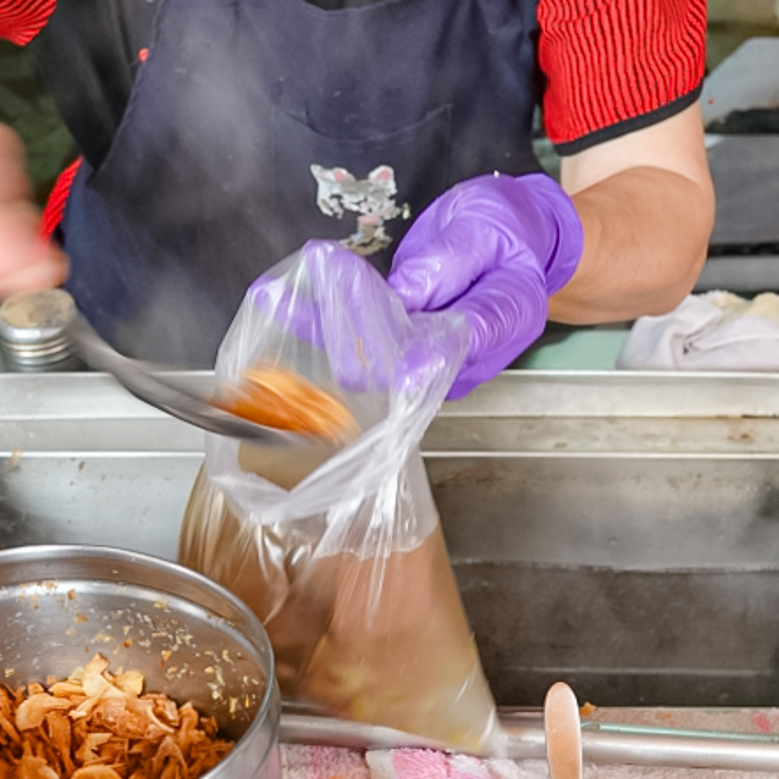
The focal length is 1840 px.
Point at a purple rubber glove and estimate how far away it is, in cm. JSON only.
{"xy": [491, 266], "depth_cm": 106.0}
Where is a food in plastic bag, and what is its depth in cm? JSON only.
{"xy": [345, 503], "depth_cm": 97.2}
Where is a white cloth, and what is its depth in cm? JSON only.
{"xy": [737, 340], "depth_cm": 136.4}
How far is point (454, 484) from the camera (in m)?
1.296
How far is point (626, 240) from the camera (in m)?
1.173
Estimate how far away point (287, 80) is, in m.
1.283
